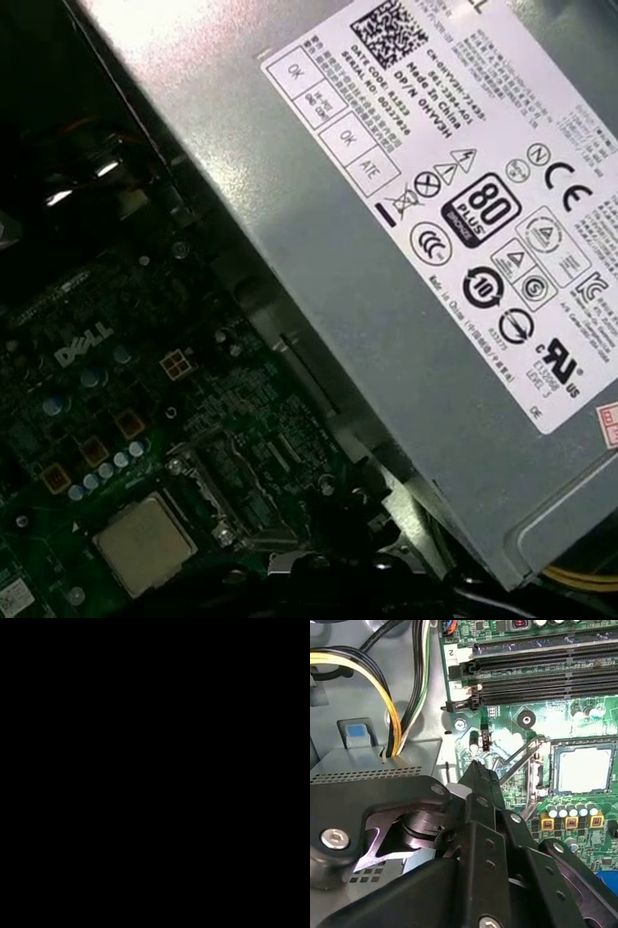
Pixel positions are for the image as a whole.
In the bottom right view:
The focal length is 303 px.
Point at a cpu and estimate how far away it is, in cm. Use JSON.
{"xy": [583, 769], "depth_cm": 20.7}
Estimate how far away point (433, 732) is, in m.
0.217
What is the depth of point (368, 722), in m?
0.217
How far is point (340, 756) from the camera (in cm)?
21.5
